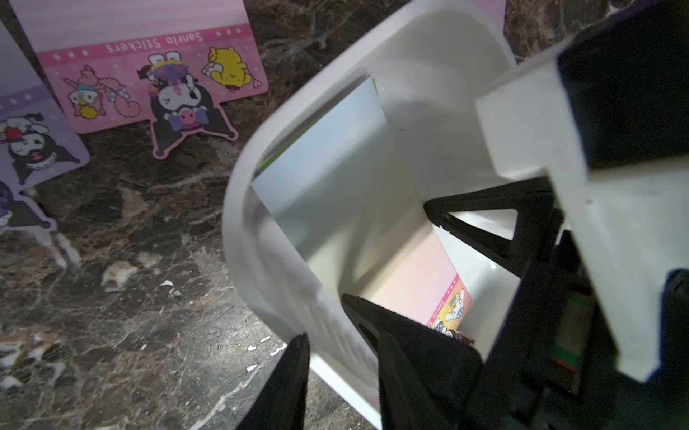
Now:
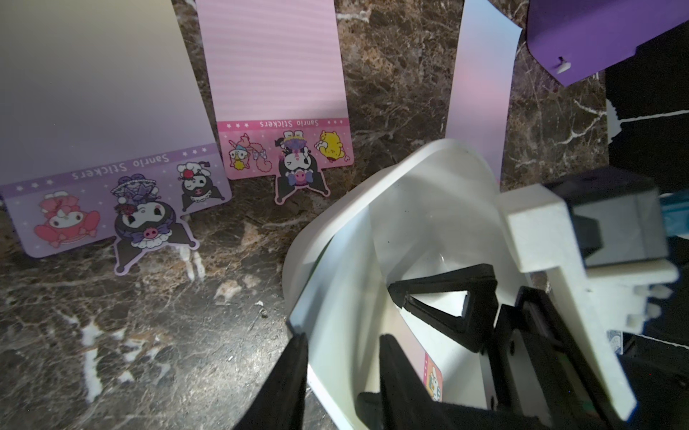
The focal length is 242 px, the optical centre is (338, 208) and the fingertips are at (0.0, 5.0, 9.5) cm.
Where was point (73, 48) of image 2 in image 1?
out of view
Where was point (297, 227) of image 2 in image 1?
[199, 185]
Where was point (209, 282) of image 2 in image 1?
[90, 267]
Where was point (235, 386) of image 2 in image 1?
[158, 374]
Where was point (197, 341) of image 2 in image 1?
[93, 334]
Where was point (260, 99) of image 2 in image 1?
[97, 11]
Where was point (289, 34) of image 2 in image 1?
out of view
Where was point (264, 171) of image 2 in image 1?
[130, 116]
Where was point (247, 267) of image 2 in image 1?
[139, 243]
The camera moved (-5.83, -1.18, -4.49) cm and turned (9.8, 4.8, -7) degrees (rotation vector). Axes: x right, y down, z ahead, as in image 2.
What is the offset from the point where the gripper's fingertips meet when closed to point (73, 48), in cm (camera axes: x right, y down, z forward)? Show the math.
Same point in image 1: out of view, so can't triangulate
Depth ≈ 12.1 cm
Right of the camera ≈ -13.4 cm
Down from the camera ≈ -7.6 cm
Offset = (right, down, depth) - fingertips = (-13.4, -7.6, 12.1) - (0.0, 5.0, 9.5) = (-13.4, -12.6, 2.6) cm
Between the fingers? no
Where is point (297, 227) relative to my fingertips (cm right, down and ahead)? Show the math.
Same point in image 1: (199, 185)
Lens distortion: small
With the camera's turn undone = (199, 185) rotated by (-9.8, -4.8, 7) degrees = (173, 207)
Disparity in x = 173 - 297 = -124 px
Pixels from centre = 173 - 338 = -165 px
Depth = (focal length × move right - pixels from centre × move ahead) / disparity = (242 × (-5.83) - (-165) × (-4.49)) / (-124) = (-1410.86 - 740.85) / (-124) = -2151.71 / (-124) = 17.4 cm
Right of the camera ≈ -2.9 cm
Down from the camera ≈ 1.2 cm
Offset = (right, down, depth) - fingertips = (-2.9, 1.2, 17.4) - (0.0, 5.0, 9.5) = (-2.9, -3.8, 7.9) cm
Between the fingers? no
